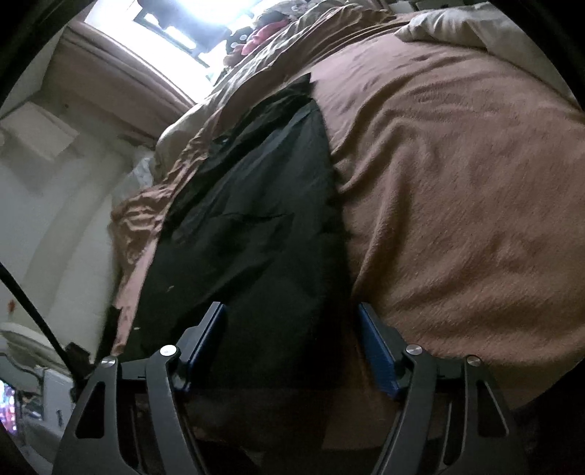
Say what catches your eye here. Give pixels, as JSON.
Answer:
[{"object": "pale quilt", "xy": [493, 29]}, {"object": "white wall", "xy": [55, 182]}]

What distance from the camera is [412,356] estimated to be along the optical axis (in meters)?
0.068

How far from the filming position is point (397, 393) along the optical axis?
0.191 ft
